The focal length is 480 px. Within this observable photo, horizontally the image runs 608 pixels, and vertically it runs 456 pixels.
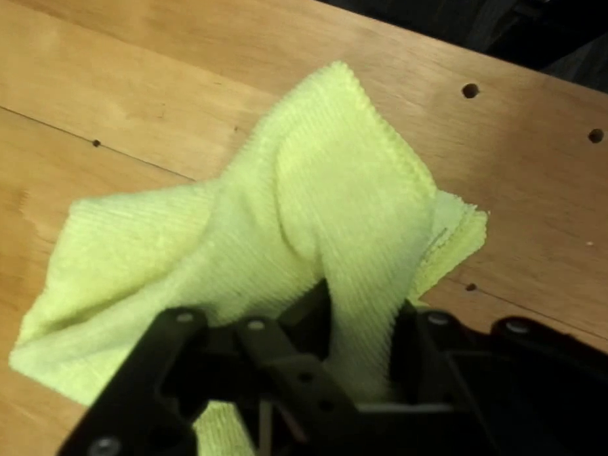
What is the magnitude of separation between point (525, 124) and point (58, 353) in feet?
0.984

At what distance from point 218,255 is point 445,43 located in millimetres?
249

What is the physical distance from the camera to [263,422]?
0.344 feet

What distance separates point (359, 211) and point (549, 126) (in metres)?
0.231

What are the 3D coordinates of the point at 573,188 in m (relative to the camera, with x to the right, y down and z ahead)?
(0.171, -0.025, 0.323)

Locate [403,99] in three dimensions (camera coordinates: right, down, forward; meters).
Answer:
(0.065, -0.085, 0.327)

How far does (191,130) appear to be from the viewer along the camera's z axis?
1.129 feet

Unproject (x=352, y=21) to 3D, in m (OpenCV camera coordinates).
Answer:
(0.032, -0.137, 0.325)

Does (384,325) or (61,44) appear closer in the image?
(384,325)

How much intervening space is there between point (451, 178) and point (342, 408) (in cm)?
26.7

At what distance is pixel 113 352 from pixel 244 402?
0.049m

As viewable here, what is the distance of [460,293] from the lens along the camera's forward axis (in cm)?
33.8

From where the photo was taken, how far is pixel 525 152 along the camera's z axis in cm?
32.4

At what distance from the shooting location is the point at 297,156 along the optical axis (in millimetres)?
146

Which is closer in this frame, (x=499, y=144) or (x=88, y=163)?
(x=499, y=144)

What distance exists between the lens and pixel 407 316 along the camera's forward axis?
13.6cm

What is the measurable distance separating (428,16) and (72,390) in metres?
1.237

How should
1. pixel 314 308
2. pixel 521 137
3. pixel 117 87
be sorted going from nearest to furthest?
pixel 314 308
pixel 521 137
pixel 117 87

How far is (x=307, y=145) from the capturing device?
0.477 feet

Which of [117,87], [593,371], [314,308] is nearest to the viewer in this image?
[593,371]

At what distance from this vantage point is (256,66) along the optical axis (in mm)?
335

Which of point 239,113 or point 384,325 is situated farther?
point 239,113

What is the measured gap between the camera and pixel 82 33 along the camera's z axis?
34.4 cm
